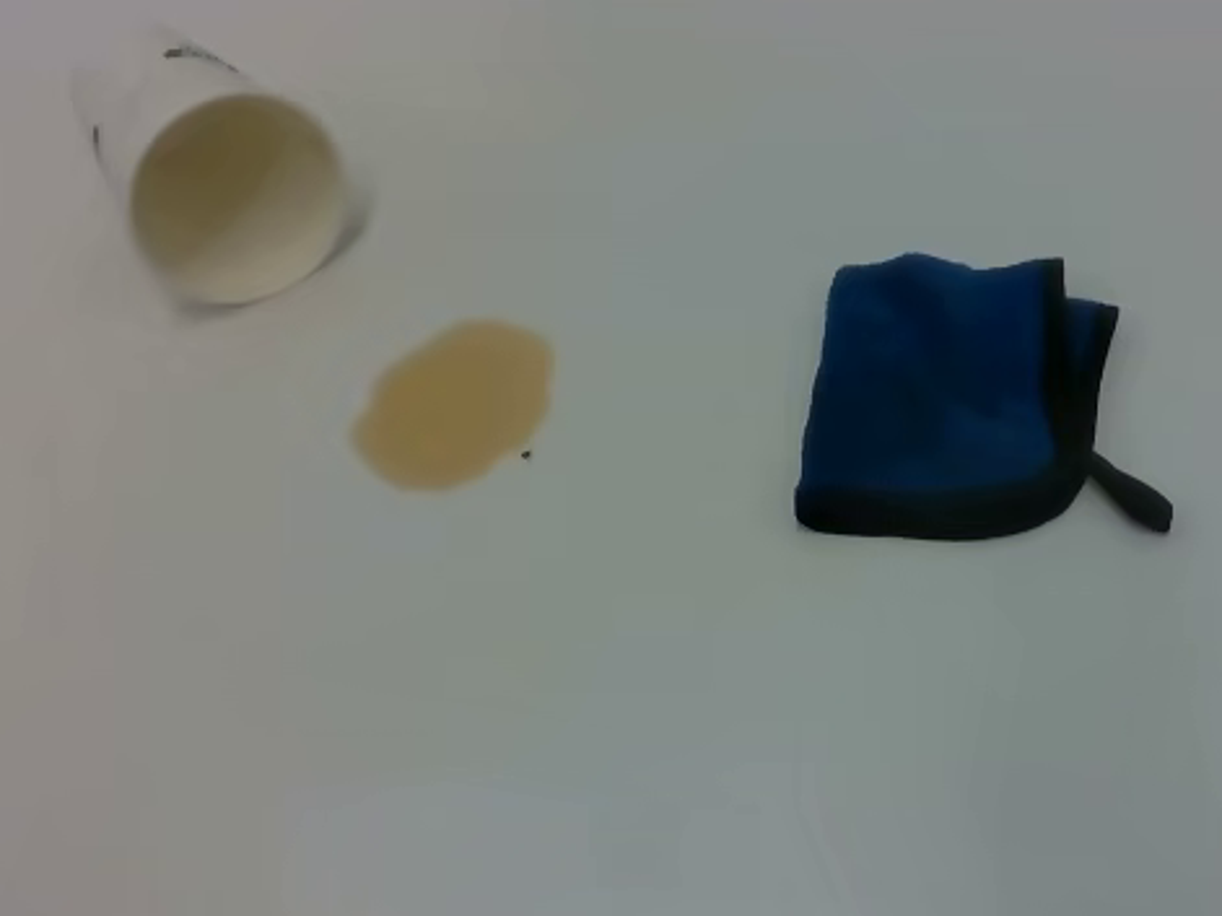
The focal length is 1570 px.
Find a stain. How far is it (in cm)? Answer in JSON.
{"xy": [455, 406], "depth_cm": 62.3}
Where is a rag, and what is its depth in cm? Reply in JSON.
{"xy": [948, 395], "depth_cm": 59.1}
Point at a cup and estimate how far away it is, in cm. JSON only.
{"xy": [221, 172], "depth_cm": 63.7}
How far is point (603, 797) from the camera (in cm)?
52.4
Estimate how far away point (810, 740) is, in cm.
53.0
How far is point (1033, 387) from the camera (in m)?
0.590
